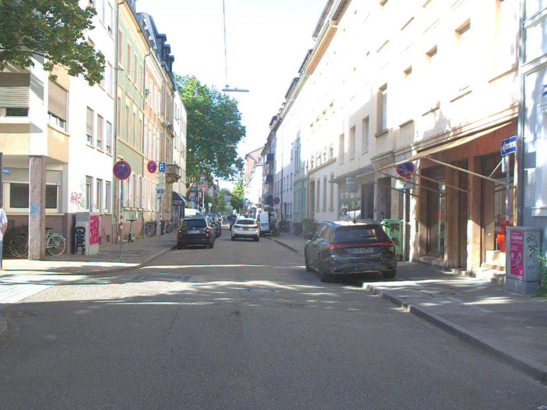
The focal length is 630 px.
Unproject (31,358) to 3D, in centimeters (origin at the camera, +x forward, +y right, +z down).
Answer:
(657, -256, 155)

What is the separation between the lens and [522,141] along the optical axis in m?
13.1

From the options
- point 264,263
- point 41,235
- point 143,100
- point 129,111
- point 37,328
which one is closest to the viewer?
point 37,328

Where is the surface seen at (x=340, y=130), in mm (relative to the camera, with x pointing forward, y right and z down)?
(34341, 3609, -3807)

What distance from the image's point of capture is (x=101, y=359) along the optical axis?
6.53m

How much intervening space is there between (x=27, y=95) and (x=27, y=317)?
1153 cm

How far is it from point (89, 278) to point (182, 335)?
292 inches

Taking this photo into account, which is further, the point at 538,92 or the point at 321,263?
the point at 321,263

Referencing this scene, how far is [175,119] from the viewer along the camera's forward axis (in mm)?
62501

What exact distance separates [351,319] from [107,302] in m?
4.16

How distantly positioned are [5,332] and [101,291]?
4.41m

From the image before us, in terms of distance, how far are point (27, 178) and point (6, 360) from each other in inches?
617

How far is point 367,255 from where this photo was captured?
49.0 ft

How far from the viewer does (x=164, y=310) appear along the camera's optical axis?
32.5 ft

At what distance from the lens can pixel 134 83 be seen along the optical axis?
36.0 metres

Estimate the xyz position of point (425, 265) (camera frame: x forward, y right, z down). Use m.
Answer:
(18.29, 4.32, 1.66)

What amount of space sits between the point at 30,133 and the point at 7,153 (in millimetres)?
905

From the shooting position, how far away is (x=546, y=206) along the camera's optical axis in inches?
477

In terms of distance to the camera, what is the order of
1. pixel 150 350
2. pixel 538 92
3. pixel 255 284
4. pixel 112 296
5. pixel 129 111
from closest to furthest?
pixel 150 350 → pixel 112 296 → pixel 538 92 → pixel 255 284 → pixel 129 111

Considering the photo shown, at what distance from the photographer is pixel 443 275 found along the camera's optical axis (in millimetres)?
15521

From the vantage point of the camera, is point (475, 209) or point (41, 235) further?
point (41, 235)

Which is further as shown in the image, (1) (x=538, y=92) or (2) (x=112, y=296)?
(1) (x=538, y=92)

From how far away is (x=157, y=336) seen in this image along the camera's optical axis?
7837 mm
